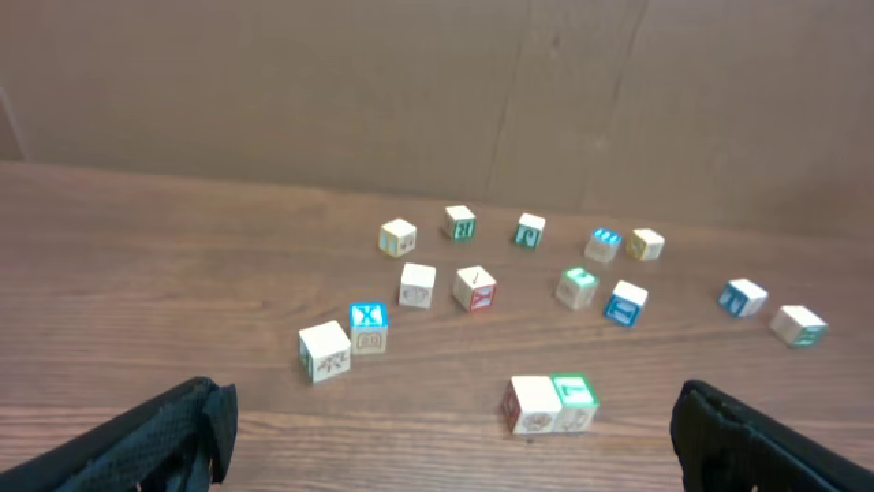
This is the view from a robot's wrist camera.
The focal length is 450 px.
1. The pale cube at (417, 278) is fixed in place; which horizontal direction should the green-topped cube at (571, 384) be shifted to reach it?
Left
2. In this photo, would you say the pale cube at (417, 278) is down or up from the green-topped cube at (571, 384)?
Up
